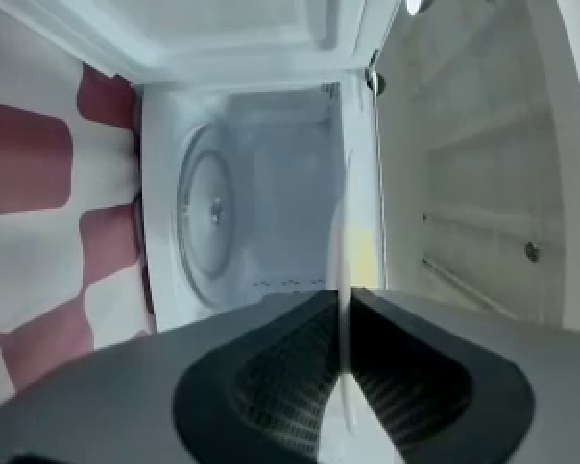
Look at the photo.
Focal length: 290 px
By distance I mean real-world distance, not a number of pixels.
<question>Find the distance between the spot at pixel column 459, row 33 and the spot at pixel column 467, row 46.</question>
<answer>30.0 centimetres</answer>
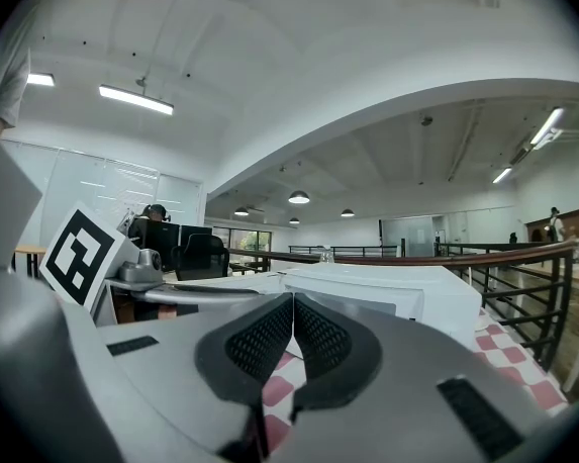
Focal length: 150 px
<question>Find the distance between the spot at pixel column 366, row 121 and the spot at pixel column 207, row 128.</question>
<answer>345.8 centimetres</answer>
